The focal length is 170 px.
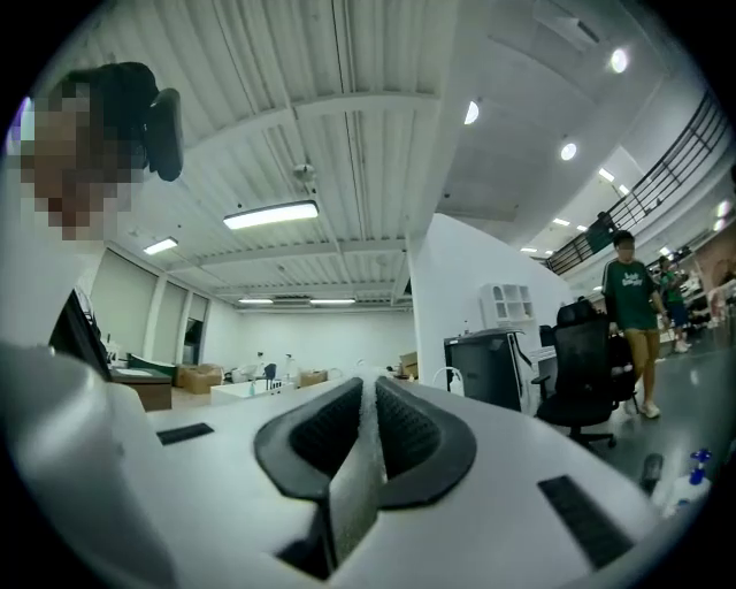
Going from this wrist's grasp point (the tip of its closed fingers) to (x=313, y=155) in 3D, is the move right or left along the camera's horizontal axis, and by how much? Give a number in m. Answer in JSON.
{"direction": "left", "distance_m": 0.528}

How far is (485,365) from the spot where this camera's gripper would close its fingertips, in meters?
1.510

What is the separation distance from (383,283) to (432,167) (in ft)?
10.336

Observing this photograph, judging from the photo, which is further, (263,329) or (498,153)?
(263,329)

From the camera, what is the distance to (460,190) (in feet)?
15.848

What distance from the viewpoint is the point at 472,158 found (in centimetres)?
371.9

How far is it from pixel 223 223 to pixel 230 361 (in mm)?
5060

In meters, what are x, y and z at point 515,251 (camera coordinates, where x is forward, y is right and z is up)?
(3.044, 3.155, 0.888)

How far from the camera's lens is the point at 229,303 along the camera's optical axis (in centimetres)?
514.8

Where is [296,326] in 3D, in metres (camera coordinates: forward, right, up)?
(5.418, -2.438, -1.117)

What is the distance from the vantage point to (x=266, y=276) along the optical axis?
150.99 inches

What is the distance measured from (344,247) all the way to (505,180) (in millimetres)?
5812

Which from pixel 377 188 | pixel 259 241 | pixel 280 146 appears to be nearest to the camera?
pixel 280 146

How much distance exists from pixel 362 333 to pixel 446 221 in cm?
388.7

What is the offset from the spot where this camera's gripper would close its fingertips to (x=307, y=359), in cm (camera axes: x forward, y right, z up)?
(498.8, -195.7, -206.8)

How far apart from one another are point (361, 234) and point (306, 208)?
3.572 ft

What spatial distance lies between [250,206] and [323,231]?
107.6 centimetres

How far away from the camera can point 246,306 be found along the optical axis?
540.9 cm

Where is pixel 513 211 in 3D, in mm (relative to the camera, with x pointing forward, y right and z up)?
(5301, 5665, 3212)

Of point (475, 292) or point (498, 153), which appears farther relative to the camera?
point (498, 153)

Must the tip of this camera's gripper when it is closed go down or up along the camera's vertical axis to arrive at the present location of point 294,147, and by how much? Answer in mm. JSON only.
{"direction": "up", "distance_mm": 1378}

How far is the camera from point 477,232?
3225 millimetres

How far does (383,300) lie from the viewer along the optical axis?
5408 mm

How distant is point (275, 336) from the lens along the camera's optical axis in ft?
17.391

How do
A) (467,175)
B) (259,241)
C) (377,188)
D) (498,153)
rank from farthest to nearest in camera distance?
(467,175) → (498,153) → (259,241) → (377,188)

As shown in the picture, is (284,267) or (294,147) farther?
(284,267)

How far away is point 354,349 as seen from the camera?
17.025 ft
